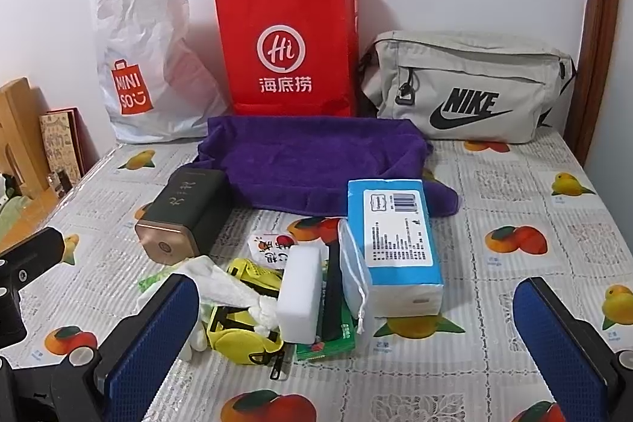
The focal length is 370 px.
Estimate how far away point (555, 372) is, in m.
0.078
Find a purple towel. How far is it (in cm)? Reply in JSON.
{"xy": [312, 161], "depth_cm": 58.2}
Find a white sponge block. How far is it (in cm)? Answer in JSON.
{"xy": [299, 292], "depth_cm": 29.8}
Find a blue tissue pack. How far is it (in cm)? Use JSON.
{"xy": [391, 237], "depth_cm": 36.4}
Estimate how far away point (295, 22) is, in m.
0.568
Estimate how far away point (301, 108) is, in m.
0.652
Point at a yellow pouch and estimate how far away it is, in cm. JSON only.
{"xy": [234, 328], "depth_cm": 30.6}
